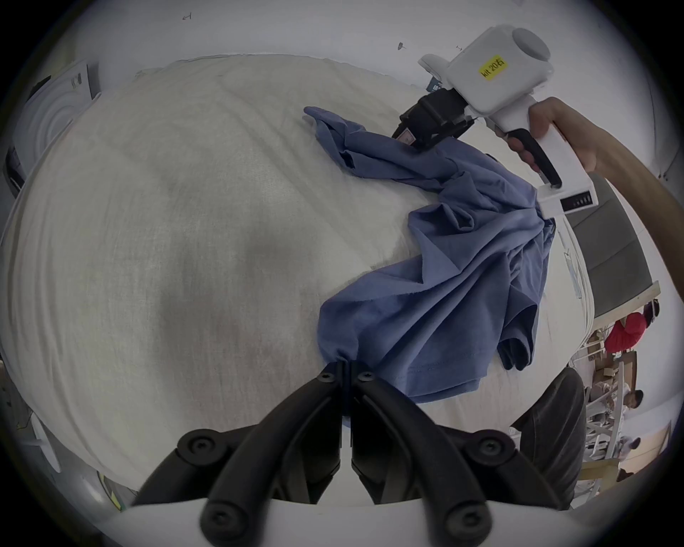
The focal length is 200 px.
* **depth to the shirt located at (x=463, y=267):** 14.5 centimetres
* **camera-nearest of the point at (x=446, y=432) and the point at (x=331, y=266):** The point at (x=446, y=432)
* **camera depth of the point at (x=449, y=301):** 14.1 centimetres
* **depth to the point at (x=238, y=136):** 14.7 centimetres
